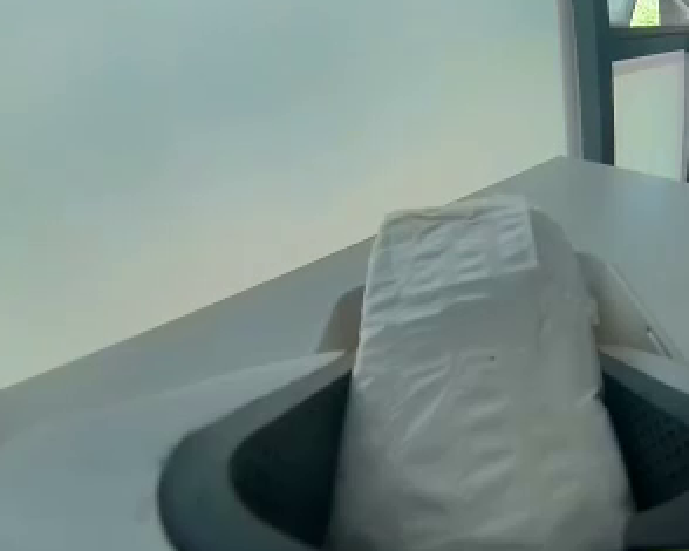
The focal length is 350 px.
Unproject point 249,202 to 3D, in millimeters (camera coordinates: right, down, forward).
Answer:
(-173, -123, 656)

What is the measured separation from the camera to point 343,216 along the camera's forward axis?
725 millimetres

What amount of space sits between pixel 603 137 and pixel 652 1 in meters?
1.009

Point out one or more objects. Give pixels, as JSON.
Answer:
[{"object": "white packet", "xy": [472, 383]}]

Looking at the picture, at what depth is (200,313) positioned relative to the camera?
34.1 cm

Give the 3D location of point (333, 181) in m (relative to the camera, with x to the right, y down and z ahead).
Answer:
(-0.025, -0.177, 0.686)

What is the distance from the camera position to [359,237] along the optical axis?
0.754 m

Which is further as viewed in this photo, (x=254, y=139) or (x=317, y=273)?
(x=254, y=139)

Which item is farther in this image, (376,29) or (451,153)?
(451,153)

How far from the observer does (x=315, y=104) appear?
24.01 inches

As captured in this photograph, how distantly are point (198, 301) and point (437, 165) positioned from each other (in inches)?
21.82

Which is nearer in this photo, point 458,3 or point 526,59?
point 458,3

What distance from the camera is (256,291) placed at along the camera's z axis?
0.349 metres

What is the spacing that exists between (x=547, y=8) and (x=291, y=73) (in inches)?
26.81

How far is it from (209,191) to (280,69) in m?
0.240

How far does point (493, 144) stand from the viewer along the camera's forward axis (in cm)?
75.7

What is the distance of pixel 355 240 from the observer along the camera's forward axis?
75.4cm

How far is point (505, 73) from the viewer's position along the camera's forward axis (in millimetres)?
681
